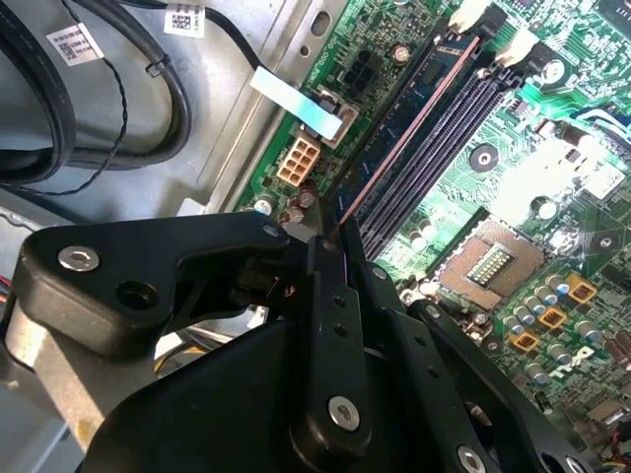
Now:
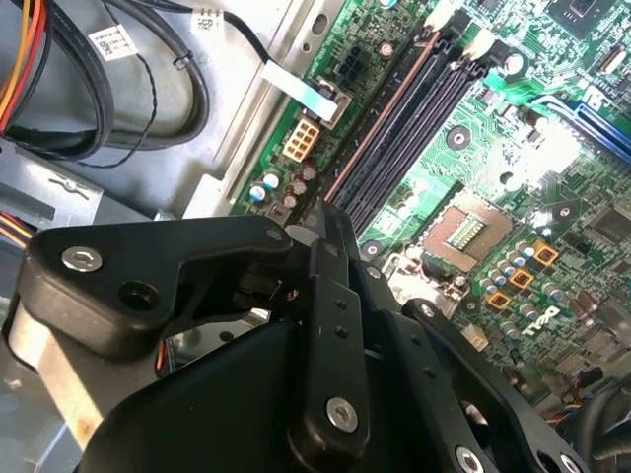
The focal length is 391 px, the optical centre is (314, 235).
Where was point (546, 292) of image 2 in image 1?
[580, 331]
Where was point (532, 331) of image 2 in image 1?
[562, 373]
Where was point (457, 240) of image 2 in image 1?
[479, 274]
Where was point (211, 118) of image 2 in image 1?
[194, 133]
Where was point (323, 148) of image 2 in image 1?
[325, 169]
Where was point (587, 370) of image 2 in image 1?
[625, 419]
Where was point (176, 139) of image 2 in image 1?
[153, 157]
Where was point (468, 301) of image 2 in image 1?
[490, 340]
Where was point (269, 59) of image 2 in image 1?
[260, 65]
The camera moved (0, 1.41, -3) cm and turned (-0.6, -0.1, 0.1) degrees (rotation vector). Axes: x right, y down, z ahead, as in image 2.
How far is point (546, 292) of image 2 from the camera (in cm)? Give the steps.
Same point in image 1: (580, 331)
Lens distortion: small
Corrected for the turn = (580, 331) rotated by (0.6, 0.1, -0.1) degrees = (580, 326)
Disparity in x = 580 - 546 = 34 px
Pixels from centre = 580 - 314 = 266 px
Depth = (focal length * move right - pixels from centre * move ahead) / disparity = (391 * 0 - 266 * (-3)) / 34 = (0 - (-798)) / 34 = 798 / 34 = 23.5 cm
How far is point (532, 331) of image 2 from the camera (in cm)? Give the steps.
Same point in image 1: (562, 373)
Lens distortion: small
Corrected for the turn = (562, 373) rotated by (0.6, 0.1, -0.1) degrees = (562, 368)
Disparity in y = 368 - 331 = 37 px
Pixels from centre = 368 - 235 = 133 px
Depth = (focal length * move down - pixels from centre * move ahead) / disparity = (391 * 1.41 - 133 * (-3)) / 37 = (551.31 - (-399)) / 37 = 950.31 / 37 = 25.7 cm
